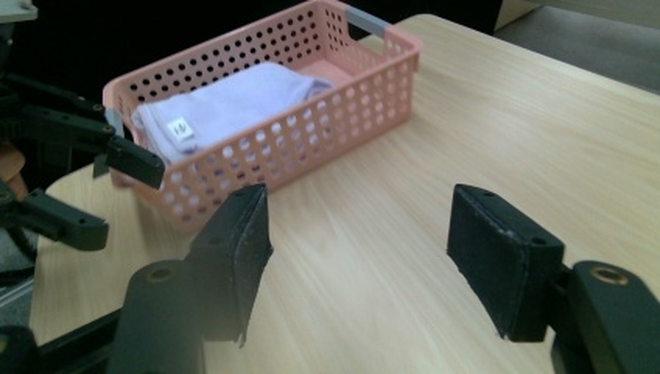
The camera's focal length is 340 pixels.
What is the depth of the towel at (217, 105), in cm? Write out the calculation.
True span ≈ 17.6 cm
Opposite edges: (147, 138), (293, 71)
Apparent span = sqrt((293 - 147)^2 + (138 - 71)^2) = 161 px
Distance from the camera = focal length * true span / apparent span = 340 * 17.6 / 161 = 37.2 cm
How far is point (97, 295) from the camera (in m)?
0.30
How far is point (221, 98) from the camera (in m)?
0.40
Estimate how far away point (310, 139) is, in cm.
32.5
